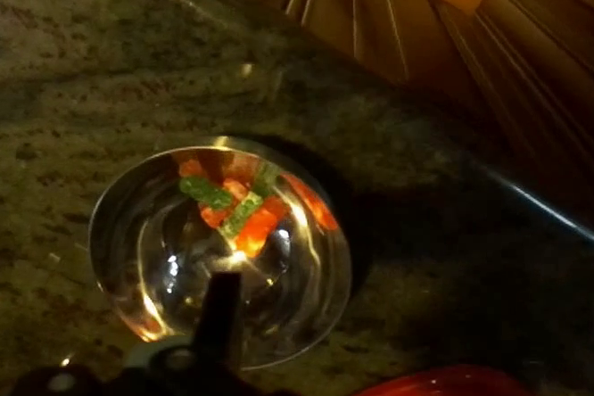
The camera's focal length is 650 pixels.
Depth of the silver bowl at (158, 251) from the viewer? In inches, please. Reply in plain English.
The silver bowl at (158, 251) is at a depth of 12.8 in.

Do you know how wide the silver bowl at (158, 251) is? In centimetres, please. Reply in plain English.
The estimated width of the silver bowl at (158, 251) is 11.7 cm.

